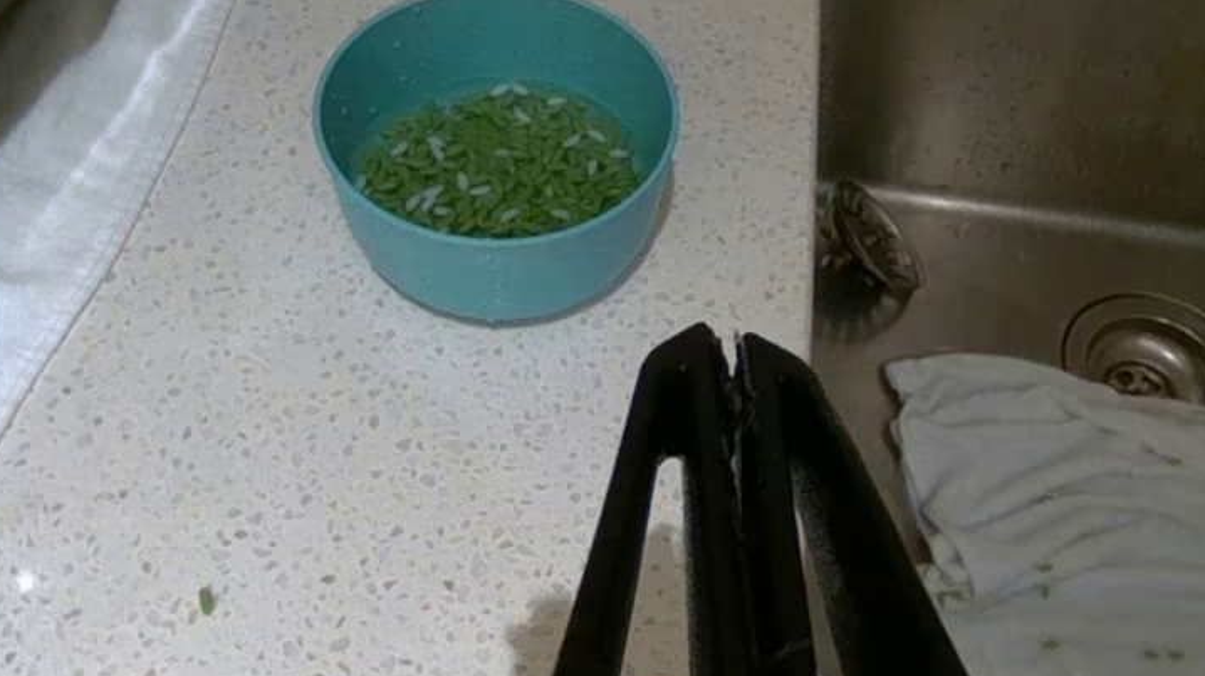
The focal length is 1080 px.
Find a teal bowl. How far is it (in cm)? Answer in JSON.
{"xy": [475, 37], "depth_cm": 34.6}
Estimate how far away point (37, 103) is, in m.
0.37
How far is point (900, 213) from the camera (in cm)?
60.2
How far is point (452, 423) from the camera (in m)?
0.33
